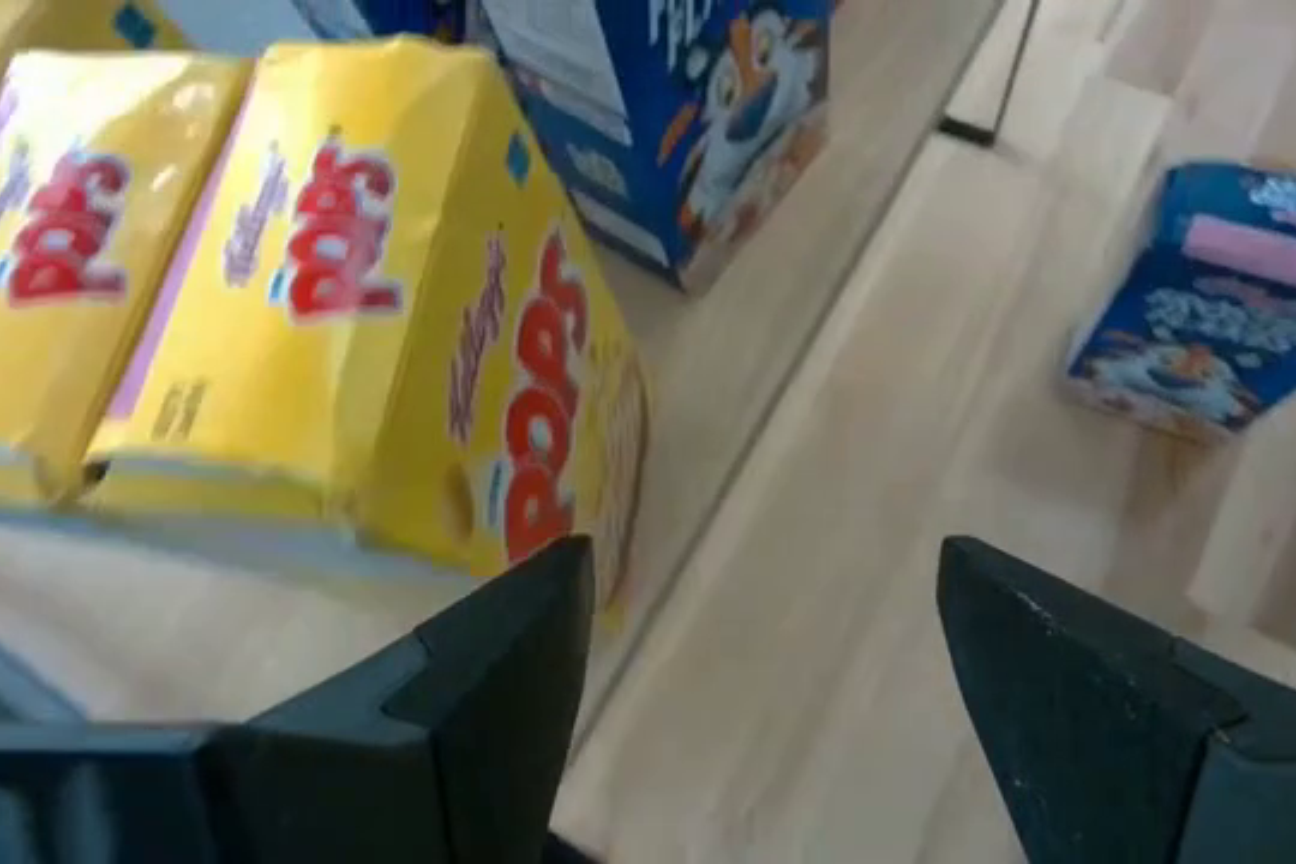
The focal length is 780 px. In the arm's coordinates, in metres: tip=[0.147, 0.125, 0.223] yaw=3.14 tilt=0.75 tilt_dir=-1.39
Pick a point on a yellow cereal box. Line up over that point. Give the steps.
Yellow cereal box: pixel (73, 190)
Going straight down, the gripper lands at: (828, 695)
Offset right in the picture ~ -0.091 m
Offset up in the picture ~ 0.047 m
Picture right, in the arm's axes = (cos(yaw), sin(yaw)) = (cos(3.14), sin(3.14)) = (-1.000, 0.002)
Picture up, in the arm's axes = (-sin(yaw), cos(yaw)) = (-0.002, -1.000)
Move = offset right * picture right + offset up * picture up = -0.091 * (-1.000, 0.002) + 0.047 * (-0.002, -1.000) = (0.091, -0.047) m
New position = tip + move = (0.147, 0.125) + (0.091, -0.047) = (0.238, 0.078) m
Length of the move = sqrt(0.091**2 + (-0.047)**2) = 0.102 m
Lined up to begin with (within 0.02 m)? 0.102 >= 0.02, so no
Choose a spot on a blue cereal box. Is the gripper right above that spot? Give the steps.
Blue cereal box: pixel (1268, 279)
Going straight down, the gripper lands at: (828, 695)
Offset right in the picture ~ 0.145 m
Offset up in the picture ~ 0.110 m
Picture right, in the arm's axes = (cos(yaw), sin(yaw)) = (cos(3.14), sin(3.14)) = (-1.000, 0.002)
Picture up, in the arm's axes = (-sin(yaw), cos(yaw)) = (-0.002, -1.000)
Move = offset right * picture right + offset up * picture up = 0.145 * (-1.000, 0.002) + 0.110 * (-0.002, -1.000) = (-0.145, -0.110) m
New position = tip + move = (0.147, 0.125) + (-0.145, -0.110) = (0.002, 0.015) m
Length of the move = sqrt((-0.145)**2 + (-0.110)**2) = 0.182 m
Lined up (within 0.02 m)? 0.182 >= 0.02, so no
